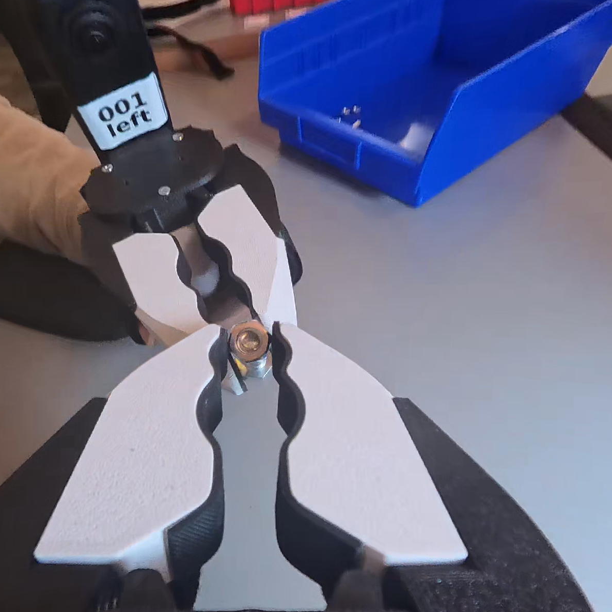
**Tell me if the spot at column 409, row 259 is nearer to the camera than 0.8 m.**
yes

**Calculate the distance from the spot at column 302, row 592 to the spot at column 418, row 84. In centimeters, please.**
~56.5 cm

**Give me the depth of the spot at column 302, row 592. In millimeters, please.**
~192 mm

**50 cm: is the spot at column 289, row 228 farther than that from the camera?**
no

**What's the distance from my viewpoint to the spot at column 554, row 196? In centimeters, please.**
~40.6 cm

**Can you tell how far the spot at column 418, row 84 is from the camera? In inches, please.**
~22.3 in

